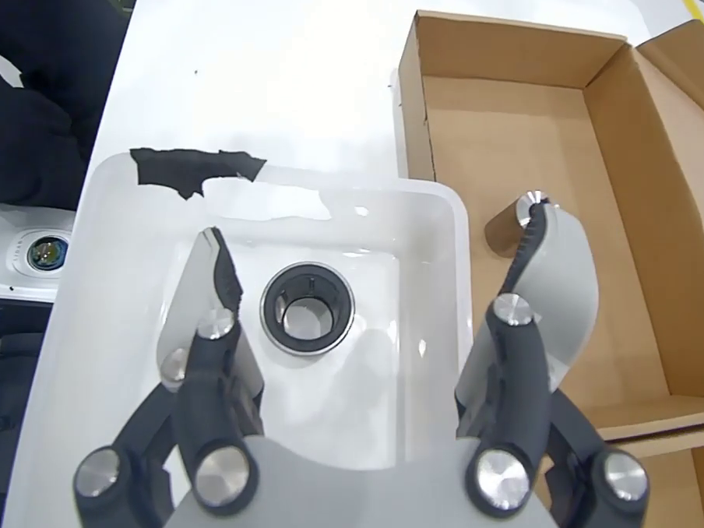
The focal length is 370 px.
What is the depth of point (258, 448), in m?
0.06
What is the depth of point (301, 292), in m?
0.24
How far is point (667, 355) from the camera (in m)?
0.29
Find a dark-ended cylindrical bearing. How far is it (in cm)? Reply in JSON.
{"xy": [307, 306], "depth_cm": 26.9}
